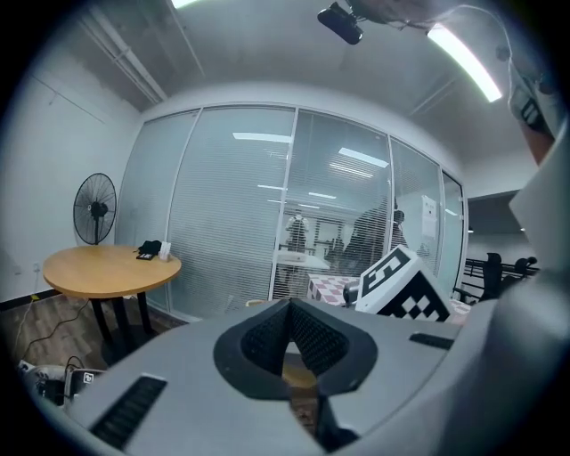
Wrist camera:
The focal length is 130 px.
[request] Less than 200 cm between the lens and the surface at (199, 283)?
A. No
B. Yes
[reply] B
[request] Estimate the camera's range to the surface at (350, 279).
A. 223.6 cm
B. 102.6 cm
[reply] B
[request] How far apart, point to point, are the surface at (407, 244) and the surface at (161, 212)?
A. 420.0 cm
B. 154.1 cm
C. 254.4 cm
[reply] C
